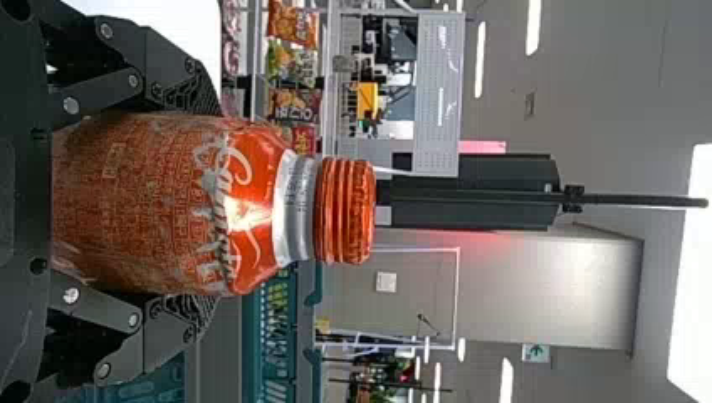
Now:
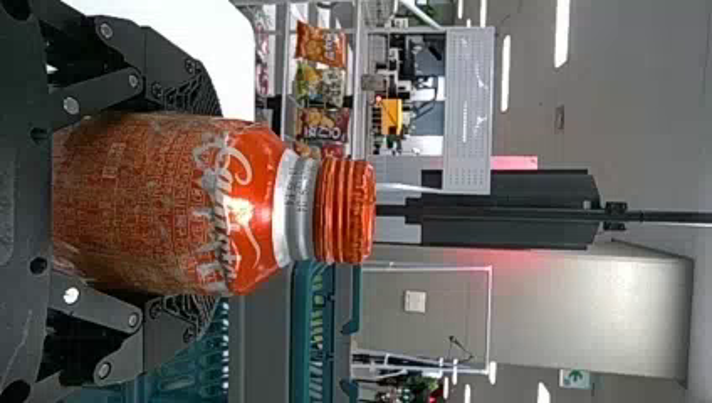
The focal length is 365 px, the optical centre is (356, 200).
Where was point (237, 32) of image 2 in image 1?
[202, 7]
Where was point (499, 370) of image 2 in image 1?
[467, 346]
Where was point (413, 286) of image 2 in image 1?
[384, 267]
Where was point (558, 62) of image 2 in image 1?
[529, 50]
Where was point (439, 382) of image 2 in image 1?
[411, 361]
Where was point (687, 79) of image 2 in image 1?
[645, 71]
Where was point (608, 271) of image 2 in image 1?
[566, 251]
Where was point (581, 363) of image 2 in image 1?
[541, 337]
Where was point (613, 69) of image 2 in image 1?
[580, 59]
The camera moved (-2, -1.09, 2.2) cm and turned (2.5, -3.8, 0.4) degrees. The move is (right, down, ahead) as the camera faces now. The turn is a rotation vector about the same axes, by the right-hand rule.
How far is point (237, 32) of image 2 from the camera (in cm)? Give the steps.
Match in image 1: (202, 7)
Lens distortion: small
Without the rotation = (202, 7) rotated by (-2.5, 3.8, -0.4) degrees = (231, 32)
Parallax in x = 231 - 237 = -6 px, too small to triangulate
Depth by eye ~ 65.5 cm
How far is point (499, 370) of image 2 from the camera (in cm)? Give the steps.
Match in image 1: (467, 346)
Lens distortion: small
Without the rotation = (467, 346) rotated by (-2.5, 3.8, -0.4) degrees = (498, 368)
Parallax in y = 368 - 370 = -2 px, too small to triangulate
Depth by eye ~ 562.6 cm
